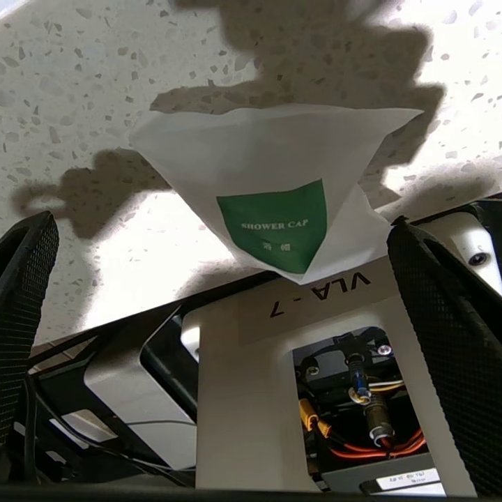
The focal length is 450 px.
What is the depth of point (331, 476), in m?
0.342
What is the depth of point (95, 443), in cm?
40.4
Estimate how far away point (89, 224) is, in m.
0.167
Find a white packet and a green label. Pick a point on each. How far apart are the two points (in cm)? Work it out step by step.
White packet: at (262, 168), depth ≈ 11.6 cm
Green label: at (275, 220), depth ≈ 12.3 cm
Difference across the image ≈ 1.4 cm
Depth difference = 12.3 - 11.6 = 0.7 cm
Straight-line distance = √(difference across the image² + depth difference²) = √(1.4² + 0.7²) = 1.6 cm
